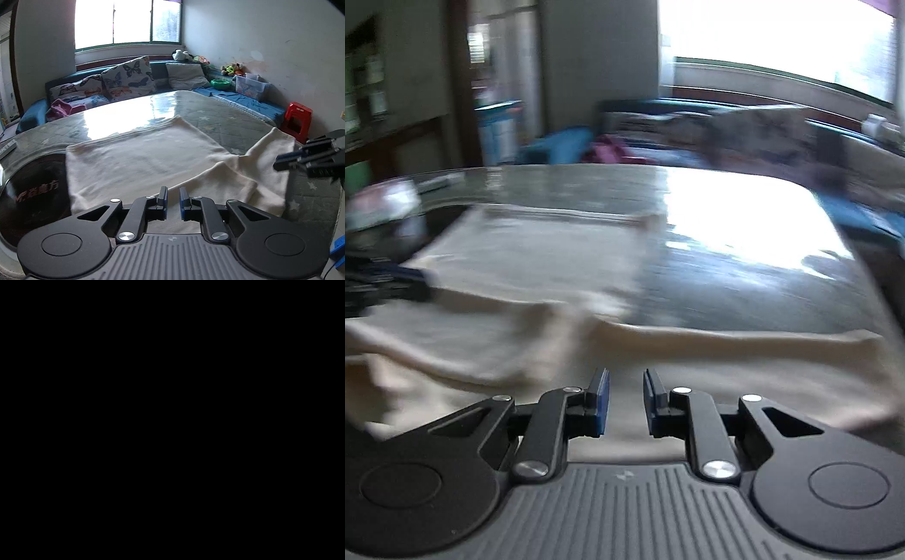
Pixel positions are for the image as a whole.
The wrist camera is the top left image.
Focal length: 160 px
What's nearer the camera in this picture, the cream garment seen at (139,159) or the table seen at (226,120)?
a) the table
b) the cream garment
b) the cream garment
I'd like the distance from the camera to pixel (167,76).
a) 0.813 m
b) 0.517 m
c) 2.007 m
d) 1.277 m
c) 2.007 m
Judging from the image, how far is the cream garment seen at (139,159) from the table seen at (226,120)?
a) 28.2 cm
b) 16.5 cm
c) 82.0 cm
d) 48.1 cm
a) 28.2 cm
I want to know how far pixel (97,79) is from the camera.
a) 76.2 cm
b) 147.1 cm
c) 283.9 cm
b) 147.1 cm
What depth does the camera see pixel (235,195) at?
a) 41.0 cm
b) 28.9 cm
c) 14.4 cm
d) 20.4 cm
d) 20.4 cm
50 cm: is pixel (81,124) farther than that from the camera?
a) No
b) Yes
a) No
